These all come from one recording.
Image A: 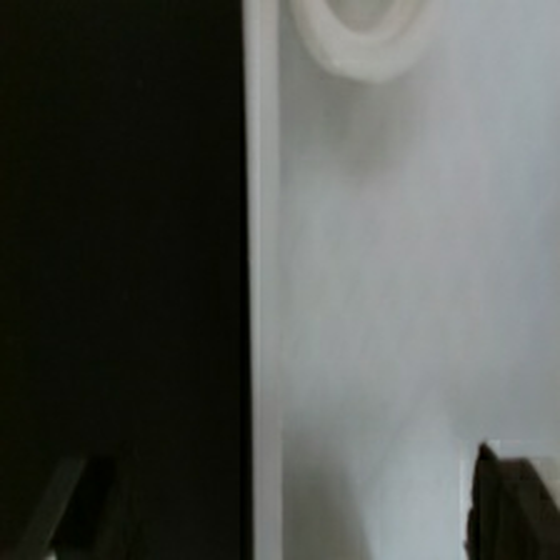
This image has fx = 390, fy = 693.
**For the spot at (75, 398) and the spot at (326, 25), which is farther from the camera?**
The spot at (75, 398).

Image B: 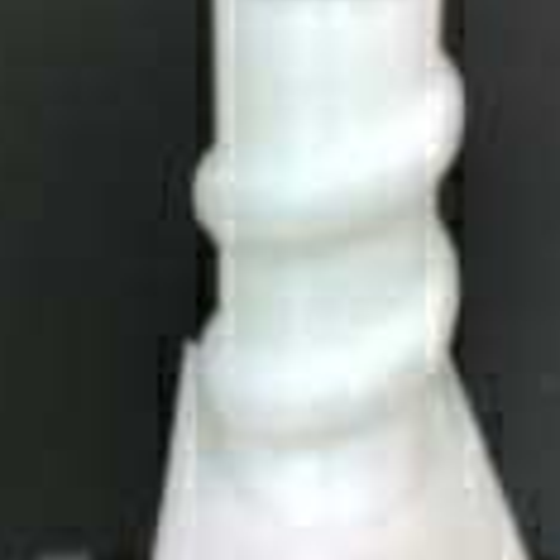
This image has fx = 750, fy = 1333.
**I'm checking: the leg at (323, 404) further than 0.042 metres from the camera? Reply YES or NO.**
YES.

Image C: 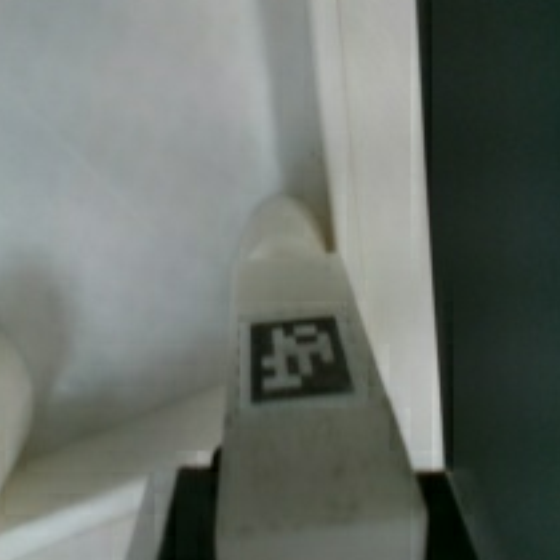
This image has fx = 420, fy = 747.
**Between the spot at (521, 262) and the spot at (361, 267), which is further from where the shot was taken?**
The spot at (521, 262).

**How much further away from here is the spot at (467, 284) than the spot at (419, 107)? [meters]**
Roughly 0.042 metres.

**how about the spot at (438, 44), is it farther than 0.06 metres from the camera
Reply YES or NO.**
YES.

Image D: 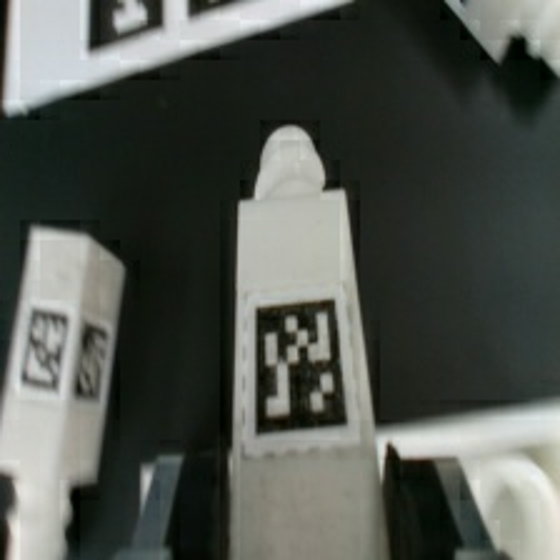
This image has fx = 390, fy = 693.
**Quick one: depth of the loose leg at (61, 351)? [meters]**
Roughly 0.175 metres.

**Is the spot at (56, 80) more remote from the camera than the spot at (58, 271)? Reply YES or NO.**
YES.

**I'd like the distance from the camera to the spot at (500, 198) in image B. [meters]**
Roughly 0.105 metres.

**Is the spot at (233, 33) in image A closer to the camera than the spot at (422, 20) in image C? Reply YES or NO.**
YES.

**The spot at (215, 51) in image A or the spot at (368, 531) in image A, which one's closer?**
The spot at (215, 51) in image A.

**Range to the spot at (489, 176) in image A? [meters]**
Roughly 0.117 metres.

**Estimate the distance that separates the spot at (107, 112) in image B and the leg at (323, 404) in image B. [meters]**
Roughly 0.057 metres.

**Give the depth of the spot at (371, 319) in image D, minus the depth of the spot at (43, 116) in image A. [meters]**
0.077 metres.

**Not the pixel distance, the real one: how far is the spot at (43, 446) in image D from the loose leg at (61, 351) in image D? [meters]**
Roughly 0.024 metres.

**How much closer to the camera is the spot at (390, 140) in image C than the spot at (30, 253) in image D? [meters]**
0.062 metres.

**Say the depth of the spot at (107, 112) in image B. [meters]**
Roughly 0.113 metres.

